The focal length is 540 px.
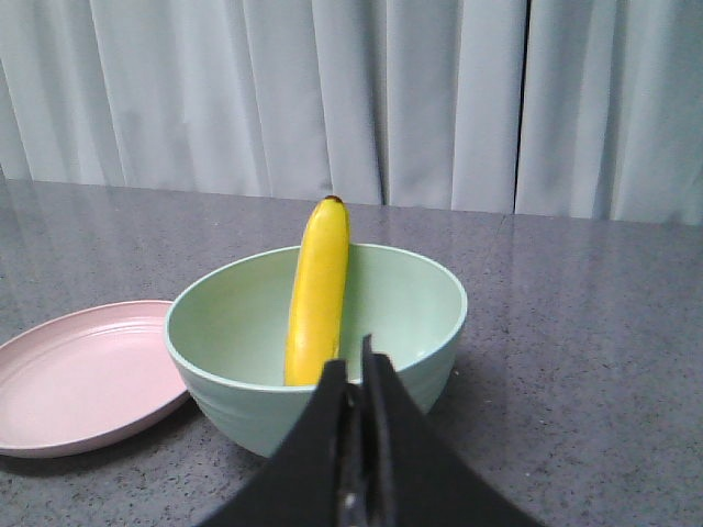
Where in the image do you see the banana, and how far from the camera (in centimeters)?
(317,290), 40.5 centimeters

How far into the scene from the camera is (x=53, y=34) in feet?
3.203

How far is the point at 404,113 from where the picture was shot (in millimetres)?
786

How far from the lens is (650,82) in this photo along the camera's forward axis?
0.657 m

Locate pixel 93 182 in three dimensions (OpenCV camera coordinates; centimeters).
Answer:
(-50.5, -13.5, 108.3)

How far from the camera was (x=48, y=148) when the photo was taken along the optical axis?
109.3cm

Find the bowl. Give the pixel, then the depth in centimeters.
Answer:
(379, 313), 44.9 centimeters

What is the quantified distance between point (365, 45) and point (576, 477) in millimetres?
627

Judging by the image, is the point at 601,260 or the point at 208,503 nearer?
the point at 208,503

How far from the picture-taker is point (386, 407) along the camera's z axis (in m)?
0.090

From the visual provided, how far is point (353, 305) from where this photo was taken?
455 mm

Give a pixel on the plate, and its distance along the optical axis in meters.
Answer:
(76, 379), 0.458 meters

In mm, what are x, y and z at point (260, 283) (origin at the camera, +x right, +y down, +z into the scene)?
(-72, 27, 444)

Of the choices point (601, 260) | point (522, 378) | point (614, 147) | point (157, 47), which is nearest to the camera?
point (522, 378)

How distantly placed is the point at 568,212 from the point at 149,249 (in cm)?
58.1

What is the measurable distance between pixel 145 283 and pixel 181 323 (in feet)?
0.962

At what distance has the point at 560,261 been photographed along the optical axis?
2.058ft

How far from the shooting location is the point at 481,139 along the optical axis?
2.494 ft

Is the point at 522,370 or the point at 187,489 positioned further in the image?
the point at 522,370

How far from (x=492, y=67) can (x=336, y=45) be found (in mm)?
221
